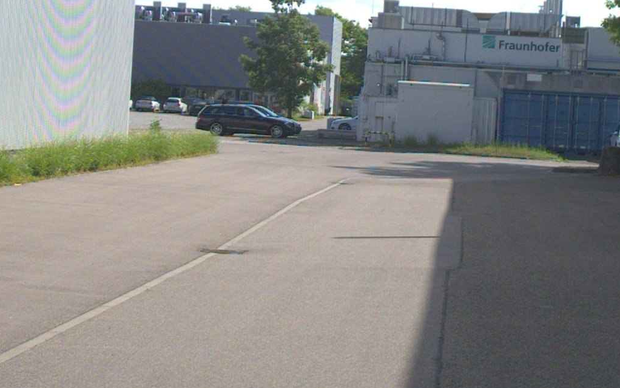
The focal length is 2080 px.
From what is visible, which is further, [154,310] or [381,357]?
[154,310]

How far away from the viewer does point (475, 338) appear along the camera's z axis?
46.4 feet

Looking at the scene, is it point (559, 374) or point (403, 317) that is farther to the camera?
point (403, 317)

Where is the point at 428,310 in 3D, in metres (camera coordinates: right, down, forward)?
(0.91, 0.88, 15.89)

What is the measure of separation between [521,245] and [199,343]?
11448 mm

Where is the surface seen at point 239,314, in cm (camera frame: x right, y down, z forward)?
(-53, 90, 1567)

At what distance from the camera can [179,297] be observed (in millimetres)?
16982

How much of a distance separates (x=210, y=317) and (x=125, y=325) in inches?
37.8

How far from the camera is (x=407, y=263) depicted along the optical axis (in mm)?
21220

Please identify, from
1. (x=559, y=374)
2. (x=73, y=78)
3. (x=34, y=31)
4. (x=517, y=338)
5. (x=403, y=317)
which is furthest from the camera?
(x=73, y=78)

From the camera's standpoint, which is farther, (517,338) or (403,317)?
(403,317)

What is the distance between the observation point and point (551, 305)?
16.7 m

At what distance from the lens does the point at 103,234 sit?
23.7 metres

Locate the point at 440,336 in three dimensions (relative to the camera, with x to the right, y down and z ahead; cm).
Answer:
(89, 96, 1419)

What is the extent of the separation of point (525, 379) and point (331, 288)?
6.12m

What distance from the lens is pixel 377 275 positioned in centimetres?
1941

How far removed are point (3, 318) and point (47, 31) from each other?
30.7 meters

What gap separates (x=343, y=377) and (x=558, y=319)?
4.07 metres

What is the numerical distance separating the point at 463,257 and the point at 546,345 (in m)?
8.50

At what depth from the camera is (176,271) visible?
19.7 metres

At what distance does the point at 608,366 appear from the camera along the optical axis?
12.7 m

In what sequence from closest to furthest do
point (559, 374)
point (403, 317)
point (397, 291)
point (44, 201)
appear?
1. point (559, 374)
2. point (403, 317)
3. point (397, 291)
4. point (44, 201)

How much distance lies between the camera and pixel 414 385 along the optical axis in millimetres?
11578
